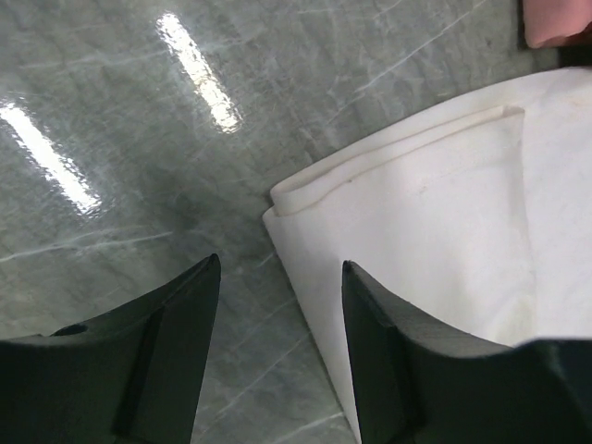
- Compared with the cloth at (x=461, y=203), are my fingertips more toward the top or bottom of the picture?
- bottom
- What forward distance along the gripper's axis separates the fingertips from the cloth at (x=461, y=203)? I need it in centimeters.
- around 5 cm
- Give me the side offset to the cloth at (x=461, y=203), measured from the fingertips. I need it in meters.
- right by 0.09 m
